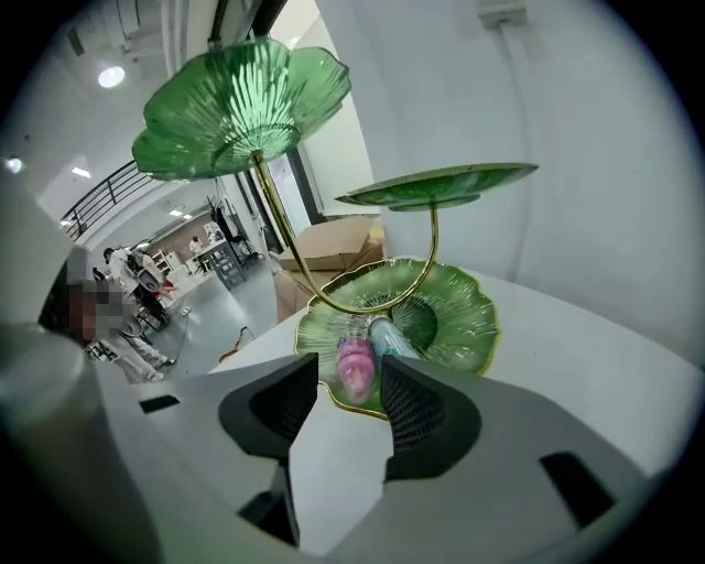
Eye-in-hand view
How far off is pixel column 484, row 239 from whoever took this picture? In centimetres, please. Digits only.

29.7

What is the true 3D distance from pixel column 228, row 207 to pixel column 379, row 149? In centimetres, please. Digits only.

363.3

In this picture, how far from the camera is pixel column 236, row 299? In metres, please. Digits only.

2.244

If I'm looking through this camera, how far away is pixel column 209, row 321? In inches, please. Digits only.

76.2

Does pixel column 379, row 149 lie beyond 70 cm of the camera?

Nope.

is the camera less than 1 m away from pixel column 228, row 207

Nope.

